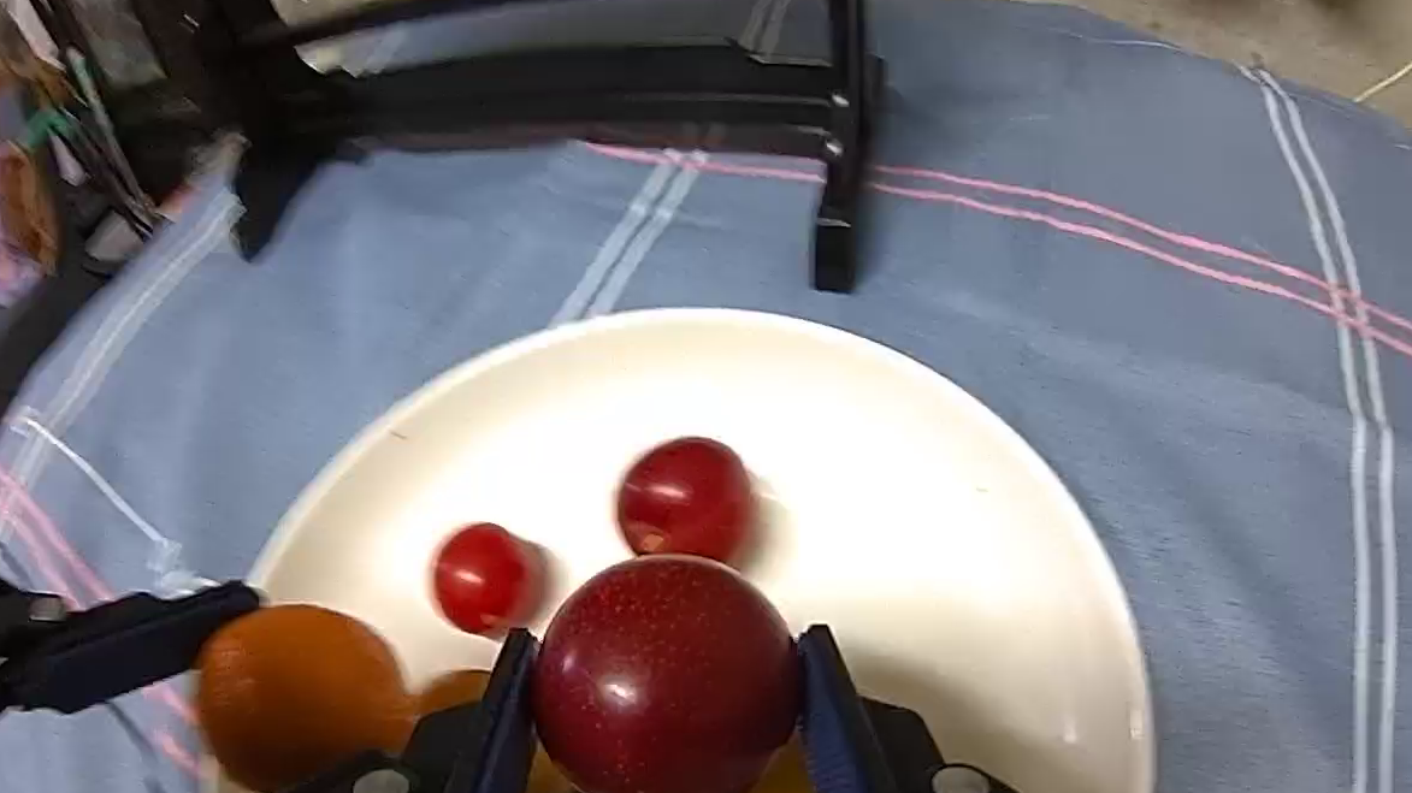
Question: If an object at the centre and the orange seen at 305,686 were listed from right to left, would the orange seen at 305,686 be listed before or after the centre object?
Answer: after

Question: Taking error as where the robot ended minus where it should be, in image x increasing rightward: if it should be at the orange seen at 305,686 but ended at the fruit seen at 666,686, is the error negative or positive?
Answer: positive

